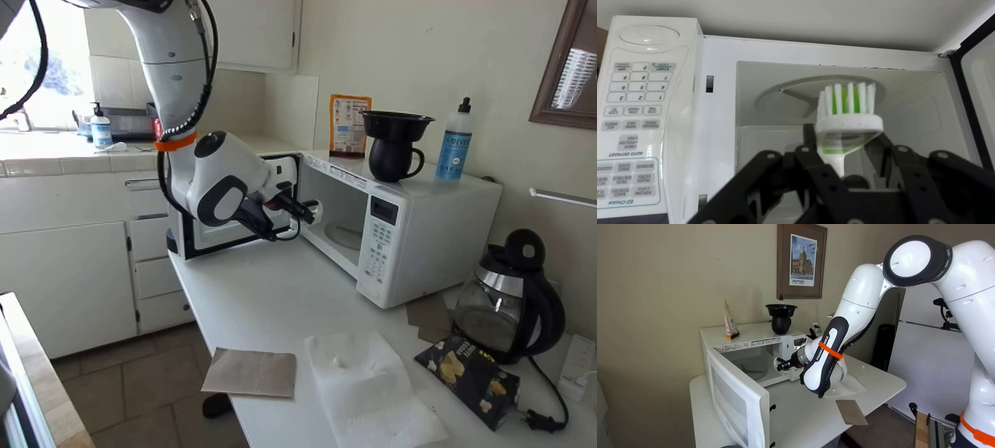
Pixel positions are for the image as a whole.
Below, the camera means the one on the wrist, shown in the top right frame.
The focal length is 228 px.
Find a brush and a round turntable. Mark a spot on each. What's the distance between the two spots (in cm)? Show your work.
Brush: at (850, 123), depth ≈ 14.1 cm
Round turntable: at (820, 82), depth ≈ 40.0 cm
Difference in the image plane ≈ 6.0 cm
Depth difference = 40.0 - 14.1 = 25.9 cm
Total distance = √(difference in the image plane² + depth difference²) = √(6.0² + 25.9²) = 26.6 cm
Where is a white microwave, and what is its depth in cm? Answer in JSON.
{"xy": [783, 50], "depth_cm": 34.2}
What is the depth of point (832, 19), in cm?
32.9
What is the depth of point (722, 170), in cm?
25.5
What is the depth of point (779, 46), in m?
0.34
